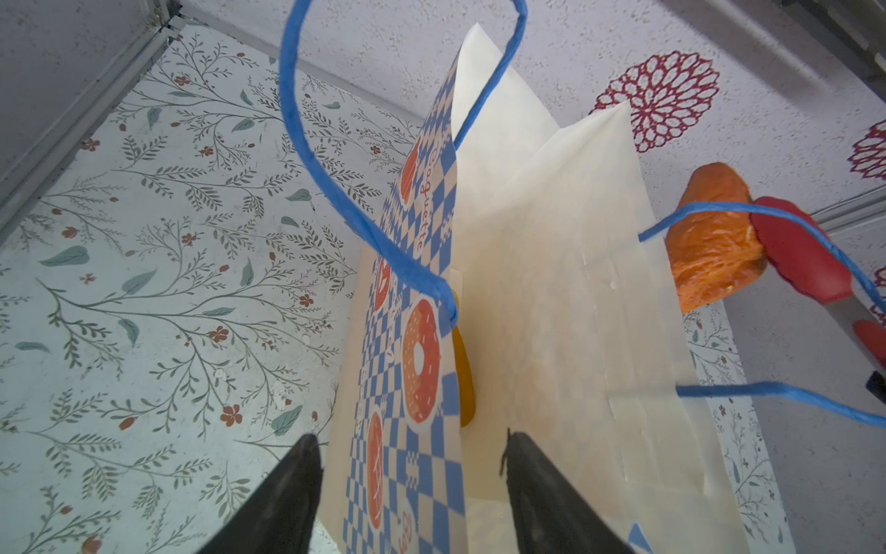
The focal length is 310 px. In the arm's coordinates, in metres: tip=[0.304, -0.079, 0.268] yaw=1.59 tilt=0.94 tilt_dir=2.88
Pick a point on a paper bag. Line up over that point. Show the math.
Paper bag: at (527, 164)
Spot straight below the gripper: (410, 452)
Gap right in the picture ≈ 0.116 m
Gap up in the picture ≈ 0.184 m
Picture right, in the arm's axes = (cos(yaw), sin(yaw)) = (cos(1.59), sin(1.59)) = (-0.019, 1.000)
Picture up, in the arm's axes = (-sin(yaw), cos(yaw)) = (-1.000, -0.019)
Move = gap right × picture right + gap up × picture up = 0.116 × (-0.019, 1.000) + 0.184 × (-1.000, -0.019) = (-0.186, 0.113) m
Goal = tip + move = (0.304, -0.079) + (-0.186, 0.113) = (0.118, 0.034) m
Length of the move = √((-0.186)² + 0.113²) = 0.218 m
Lined up already (within 0.02 m)? 0.218 ≥ 0.02, so no
